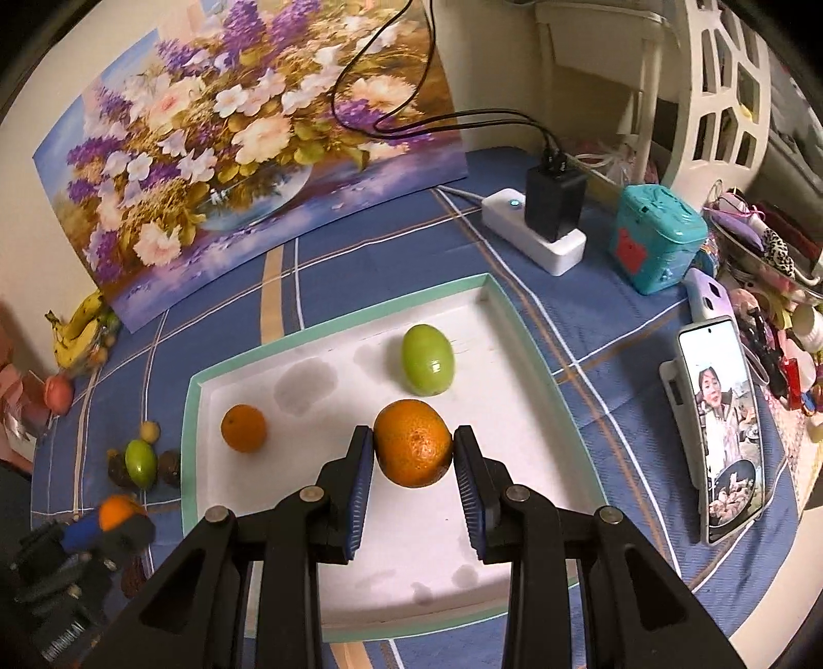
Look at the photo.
Would a 0.7 in slot accommodate the green fruit near column 427, row 351 widthwise? Answer: no
What depth does the camera see the green fruit near column 427, row 351 at? Tell me briefly. Answer: 8.1 in from the camera.
Which is closer to where the photo was taken from, the power strip or the teal box? Tell me briefly. Answer: The closer one is the teal box.
The flower painting is how far from the camera? Tell me briefly. Answer: Around 10.3 in.
what length is the green fruit near column 427, row 351
Tell me briefly. Answer: It's about 1.9 in long.
